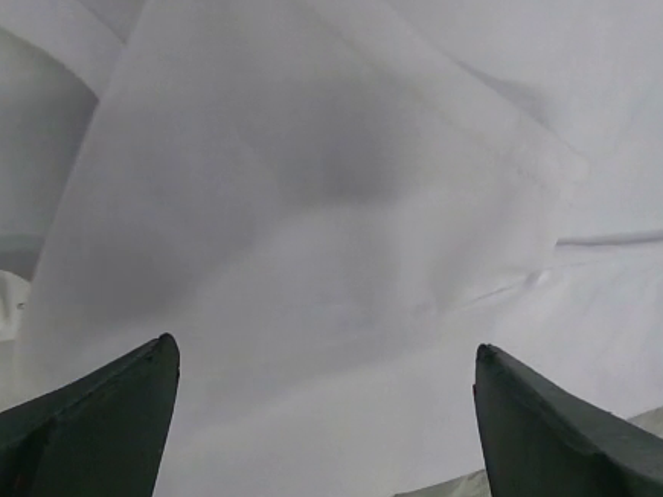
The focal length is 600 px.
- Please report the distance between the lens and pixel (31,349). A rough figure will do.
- roughly 17 cm
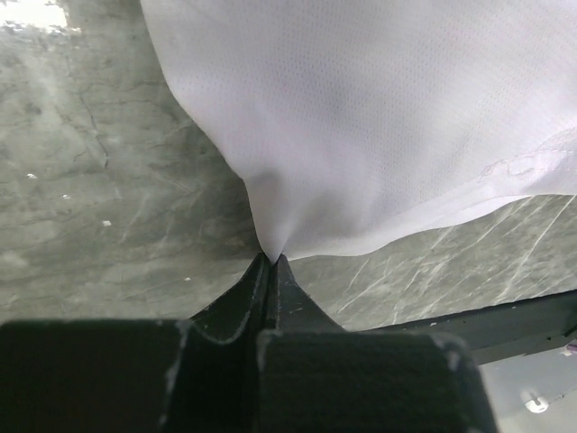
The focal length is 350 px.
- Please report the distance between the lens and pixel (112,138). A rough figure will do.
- roughly 10 cm
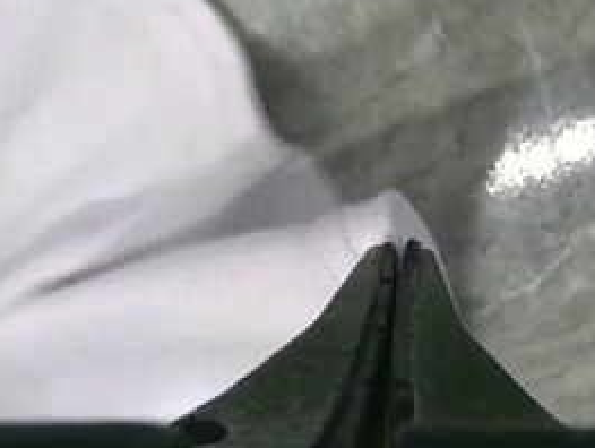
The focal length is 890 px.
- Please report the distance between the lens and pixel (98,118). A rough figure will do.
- roughly 28 cm
